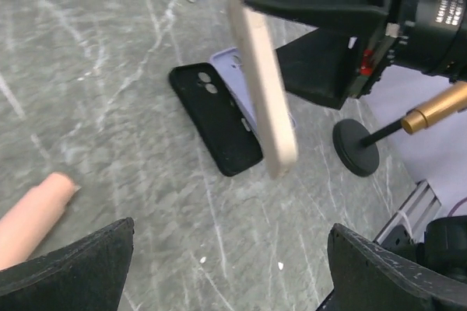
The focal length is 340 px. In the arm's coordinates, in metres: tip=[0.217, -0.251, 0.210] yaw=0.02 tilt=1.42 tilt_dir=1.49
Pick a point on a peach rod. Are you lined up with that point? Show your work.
Peach rod: pixel (15, 225)
Where the gripper would land if it went straight down: (110, 296)
Offset right in the picture ≈ -0.084 m
Offset up in the picture ≈ 0.035 m
Picture right, in the arm's axes = (cos(yaw), sin(yaw)) = (cos(0.02), sin(0.02)) = (1.000, 0.020)
Picture up, in the arm's axes = (-sin(yaw), cos(yaw)) = (-0.020, 1.000)
Move = offset right × picture right + offset up × picture up = -0.084 × (1.000, 0.020) + 0.035 × (-0.020, 1.000) = (-0.085, 0.033) m
New position = tip + move = (0.217, -0.251) + (-0.085, 0.033) = (0.132, -0.218) m
Distance to move = √((-0.085)² + 0.033²) = 0.091 m
Lined up (within 0.02 m)? 0.091 ≥ 0.02, so no
